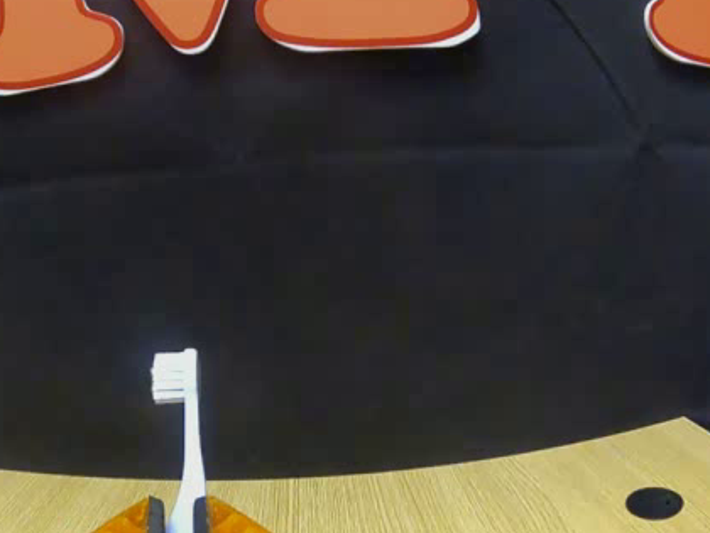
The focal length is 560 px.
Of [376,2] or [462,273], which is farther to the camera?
[462,273]

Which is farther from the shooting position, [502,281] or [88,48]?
[502,281]

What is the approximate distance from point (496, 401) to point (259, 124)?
298 mm

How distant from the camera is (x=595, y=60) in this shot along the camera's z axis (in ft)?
1.153

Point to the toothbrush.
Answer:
[190, 437]

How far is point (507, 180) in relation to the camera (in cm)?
37.0

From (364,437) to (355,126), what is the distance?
26.5 cm

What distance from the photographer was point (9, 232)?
0.336 m

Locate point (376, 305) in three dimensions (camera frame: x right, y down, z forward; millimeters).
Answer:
(16, 31, 386)

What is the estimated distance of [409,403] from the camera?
41.3cm

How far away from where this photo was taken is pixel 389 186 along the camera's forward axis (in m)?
0.362

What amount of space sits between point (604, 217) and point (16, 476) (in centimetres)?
55.9

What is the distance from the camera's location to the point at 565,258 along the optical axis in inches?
15.45

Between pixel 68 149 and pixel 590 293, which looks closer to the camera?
pixel 68 149

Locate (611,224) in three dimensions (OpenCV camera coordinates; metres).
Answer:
(0.205, -0.036, 0.389)

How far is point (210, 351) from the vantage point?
383mm

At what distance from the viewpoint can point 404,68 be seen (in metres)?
0.339

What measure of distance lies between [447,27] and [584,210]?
6.87 inches
